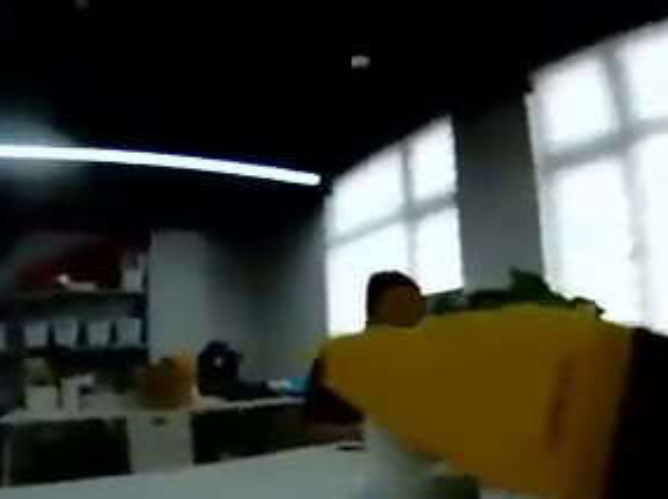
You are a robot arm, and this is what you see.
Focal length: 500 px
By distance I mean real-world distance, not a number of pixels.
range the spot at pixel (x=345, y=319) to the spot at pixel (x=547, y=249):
2.06 m
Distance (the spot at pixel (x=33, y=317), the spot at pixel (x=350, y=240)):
3.21 m
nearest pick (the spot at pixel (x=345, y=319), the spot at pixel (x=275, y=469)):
The spot at pixel (x=275, y=469)
